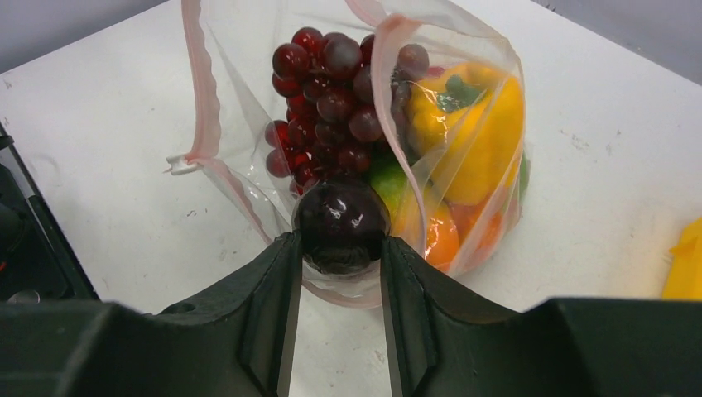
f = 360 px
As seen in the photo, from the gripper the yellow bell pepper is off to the right.
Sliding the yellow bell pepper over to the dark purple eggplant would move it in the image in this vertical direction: down.
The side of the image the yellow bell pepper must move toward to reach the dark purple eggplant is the left.
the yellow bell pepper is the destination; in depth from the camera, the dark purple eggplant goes farther
